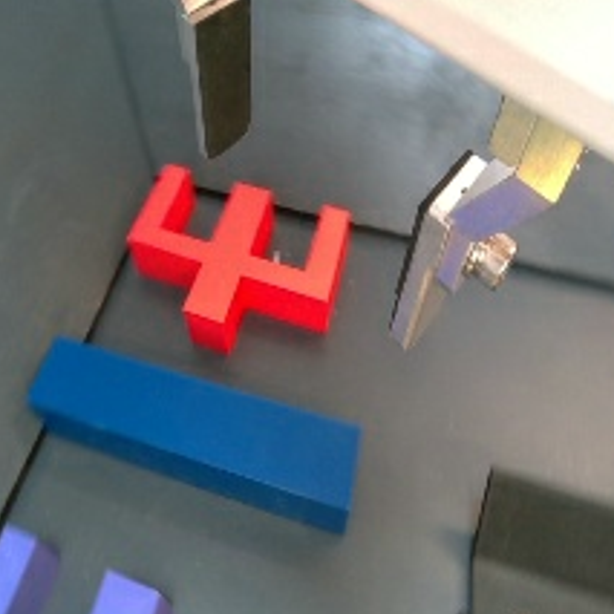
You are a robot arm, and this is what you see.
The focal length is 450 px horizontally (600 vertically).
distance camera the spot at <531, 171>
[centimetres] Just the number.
10.0
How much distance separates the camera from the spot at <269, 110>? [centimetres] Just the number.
37.3
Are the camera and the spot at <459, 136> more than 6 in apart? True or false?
true
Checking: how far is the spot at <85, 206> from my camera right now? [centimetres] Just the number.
33.7
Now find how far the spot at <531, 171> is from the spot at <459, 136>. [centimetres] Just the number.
27.0
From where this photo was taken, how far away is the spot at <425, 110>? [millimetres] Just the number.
353
